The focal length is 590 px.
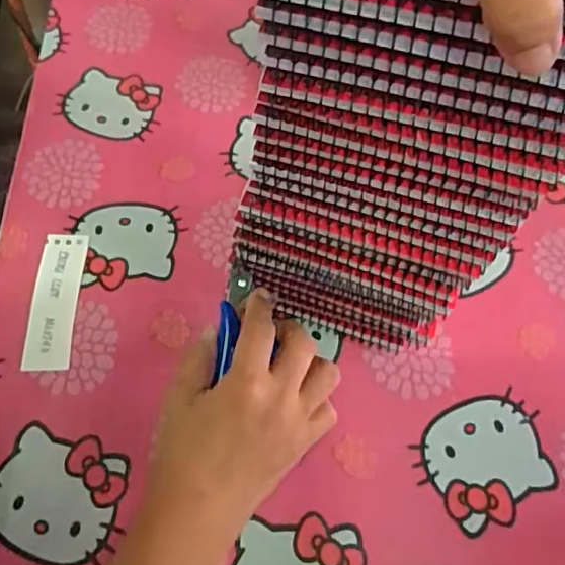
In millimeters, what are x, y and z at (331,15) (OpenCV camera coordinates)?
(17, -95, 209)

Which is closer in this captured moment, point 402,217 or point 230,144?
point 402,217

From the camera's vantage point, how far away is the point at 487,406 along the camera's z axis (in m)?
0.413

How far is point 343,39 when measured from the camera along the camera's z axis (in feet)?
0.713

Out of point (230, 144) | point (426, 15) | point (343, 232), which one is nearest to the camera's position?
point (426, 15)

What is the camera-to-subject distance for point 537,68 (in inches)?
7.52

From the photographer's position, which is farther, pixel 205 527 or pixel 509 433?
pixel 509 433

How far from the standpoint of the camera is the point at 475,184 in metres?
0.264

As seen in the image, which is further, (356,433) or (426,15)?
(356,433)

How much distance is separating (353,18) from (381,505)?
11.45 inches

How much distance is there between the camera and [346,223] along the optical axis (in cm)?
31.5

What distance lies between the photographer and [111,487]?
36.9 cm

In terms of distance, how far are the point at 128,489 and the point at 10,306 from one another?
156 millimetres

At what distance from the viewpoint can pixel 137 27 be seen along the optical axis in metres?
0.551

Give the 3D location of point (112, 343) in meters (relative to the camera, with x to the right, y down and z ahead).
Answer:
(-0.118, 0.042, 0.410)

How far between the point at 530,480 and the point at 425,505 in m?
0.070

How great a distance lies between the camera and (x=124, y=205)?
0.460m

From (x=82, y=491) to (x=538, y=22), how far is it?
344 mm

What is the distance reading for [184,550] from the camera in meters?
0.289

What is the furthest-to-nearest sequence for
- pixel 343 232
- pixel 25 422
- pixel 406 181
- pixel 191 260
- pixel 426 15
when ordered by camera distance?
pixel 191 260
pixel 25 422
pixel 343 232
pixel 406 181
pixel 426 15

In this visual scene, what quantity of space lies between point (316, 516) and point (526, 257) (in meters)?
0.253

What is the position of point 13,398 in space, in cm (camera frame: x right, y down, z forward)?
(-17.8, 7.7, 38.8)

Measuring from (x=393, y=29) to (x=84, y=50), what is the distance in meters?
0.414
